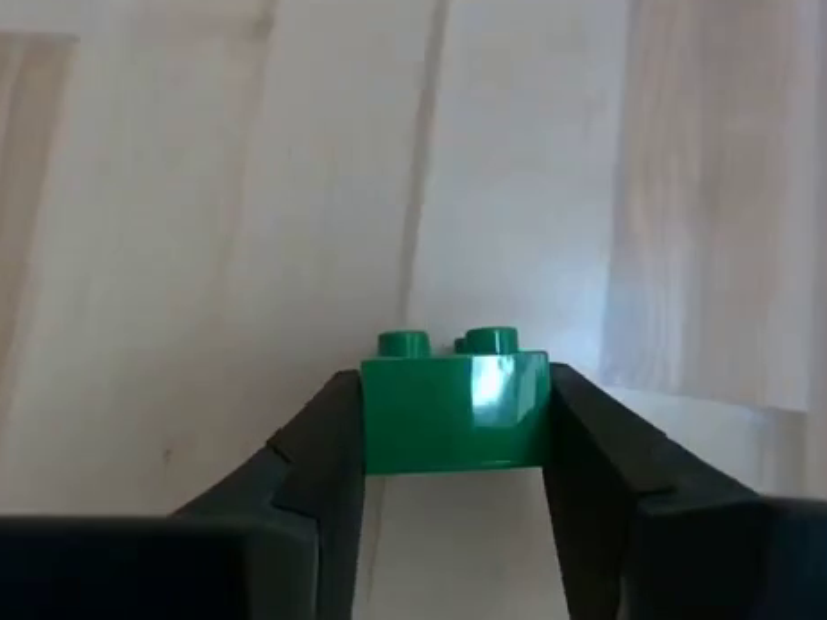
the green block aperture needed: 2.0 cm
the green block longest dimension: 3.0 cm
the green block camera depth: 9.5 cm
